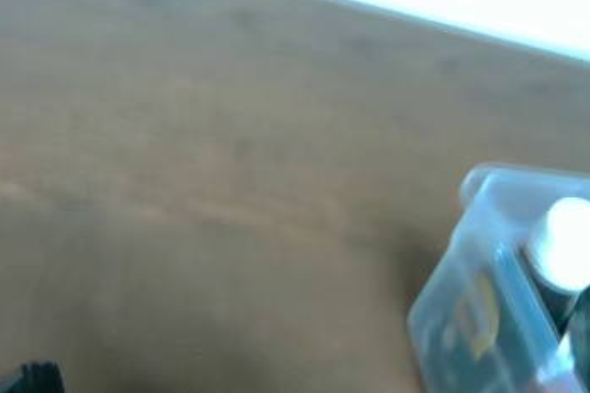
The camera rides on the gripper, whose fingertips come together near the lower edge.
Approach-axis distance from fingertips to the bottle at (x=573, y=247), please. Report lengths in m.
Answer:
0.109 m or so.
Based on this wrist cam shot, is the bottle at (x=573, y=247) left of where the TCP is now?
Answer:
no
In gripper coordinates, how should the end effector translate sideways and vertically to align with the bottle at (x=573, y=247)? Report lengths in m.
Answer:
Move 0.099 m to the right and 0.040 m down.
